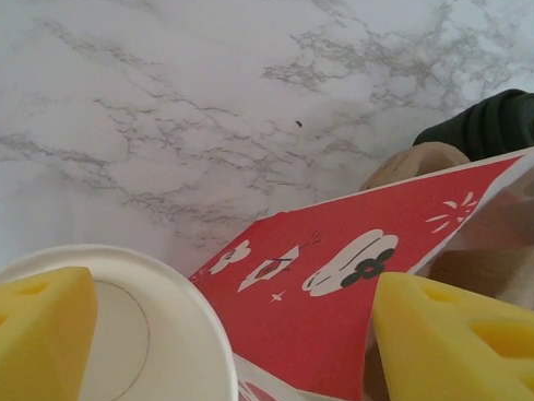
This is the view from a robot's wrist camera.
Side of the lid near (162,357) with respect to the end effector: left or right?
left
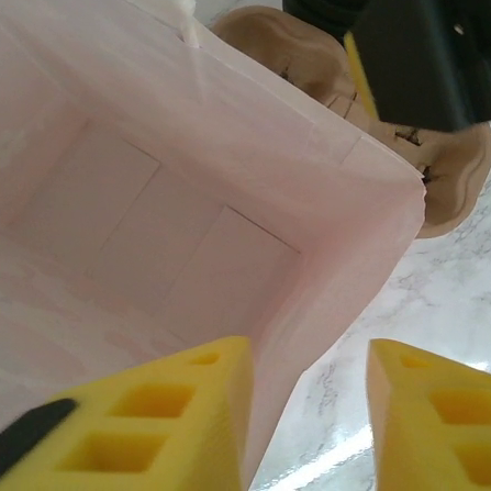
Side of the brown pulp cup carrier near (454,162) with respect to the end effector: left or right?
right
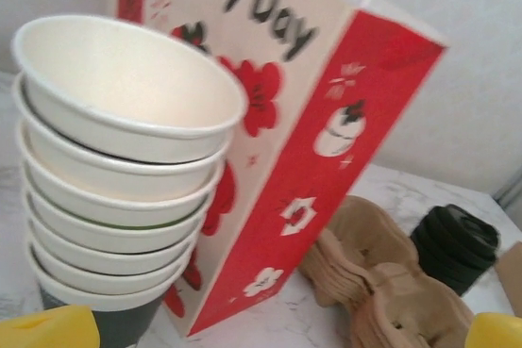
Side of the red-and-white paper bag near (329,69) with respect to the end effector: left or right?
right
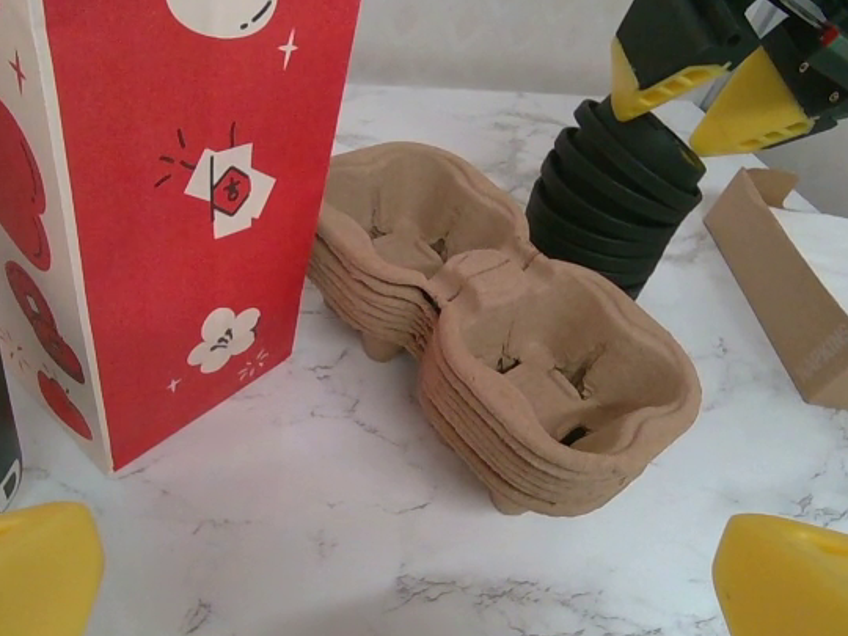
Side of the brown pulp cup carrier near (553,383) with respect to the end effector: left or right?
right
